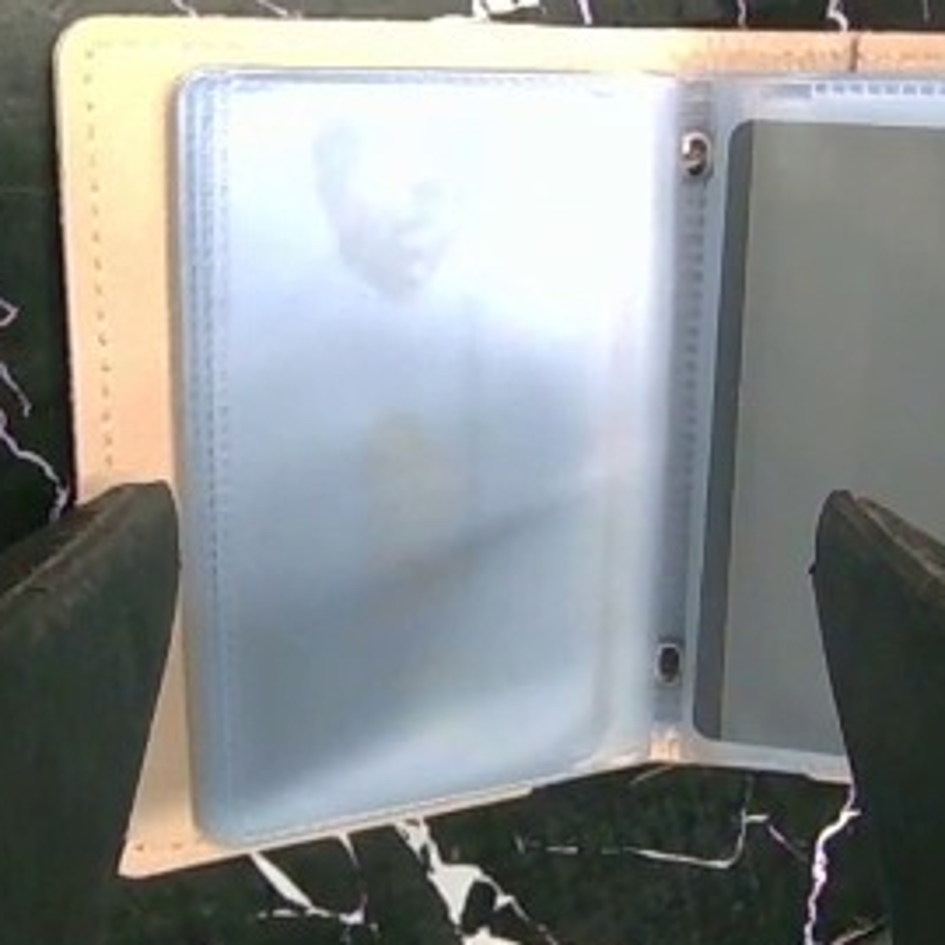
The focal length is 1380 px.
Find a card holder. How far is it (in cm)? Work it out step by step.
Location: (491, 568)
Edge pixels: (712, 33), (712, 761)
Size in pixels = 761 - 33 = 728 px
Real size ≈ 9.9 cm
Distance = focal length · real size / size in pixels = 1380 · 9.9 / 728 = 18.8 cm
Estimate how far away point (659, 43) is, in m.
0.175
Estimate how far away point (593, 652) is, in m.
0.183
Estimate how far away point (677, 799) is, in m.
0.207
